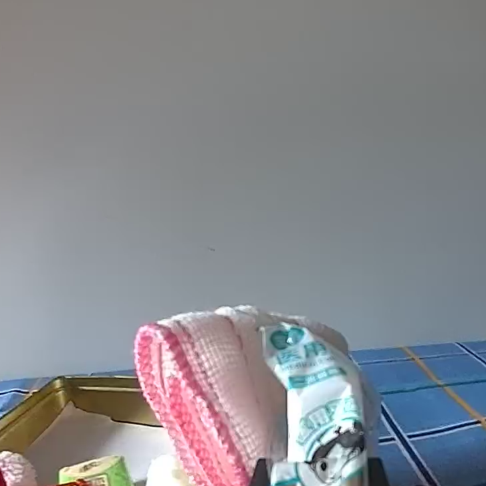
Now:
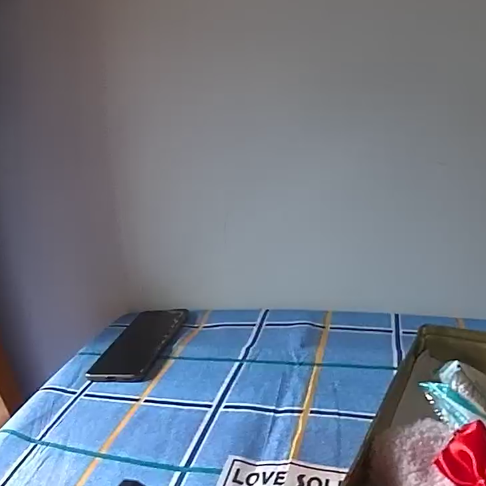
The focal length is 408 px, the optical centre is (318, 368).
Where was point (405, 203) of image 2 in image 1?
[84, 263]
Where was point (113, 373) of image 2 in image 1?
out of view
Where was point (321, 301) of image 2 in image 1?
[35, 369]
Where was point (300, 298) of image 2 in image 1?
[19, 368]
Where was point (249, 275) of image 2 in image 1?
out of view
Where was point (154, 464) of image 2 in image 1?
out of view
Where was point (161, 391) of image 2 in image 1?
out of view
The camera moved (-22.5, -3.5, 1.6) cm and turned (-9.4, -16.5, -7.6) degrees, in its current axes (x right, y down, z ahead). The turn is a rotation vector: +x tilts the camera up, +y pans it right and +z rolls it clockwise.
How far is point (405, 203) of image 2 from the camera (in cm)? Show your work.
Same point in image 1: (84, 263)
Lens distortion: too large to triangulate
Depth by eye ≈ 42.2 cm
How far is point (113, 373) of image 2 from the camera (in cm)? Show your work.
Same point in image 1: out of view, so can't triangulate
Depth by eye ≈ 38.3 cm
